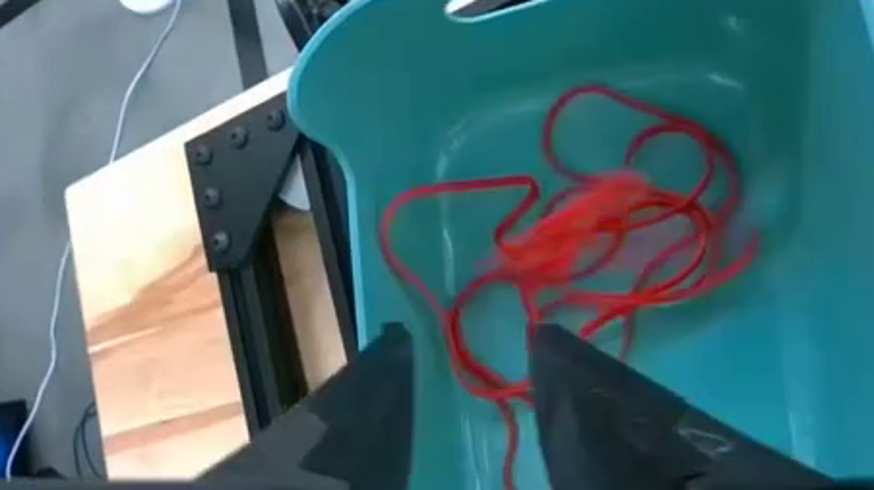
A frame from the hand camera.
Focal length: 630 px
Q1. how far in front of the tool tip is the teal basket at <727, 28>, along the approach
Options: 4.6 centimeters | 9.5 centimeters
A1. 9.5 centimeters

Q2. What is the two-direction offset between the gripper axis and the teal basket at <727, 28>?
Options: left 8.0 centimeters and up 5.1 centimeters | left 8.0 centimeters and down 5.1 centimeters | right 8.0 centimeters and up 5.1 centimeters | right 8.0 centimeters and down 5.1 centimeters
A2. right 8.0 centimeters and up 5.1 centimeters

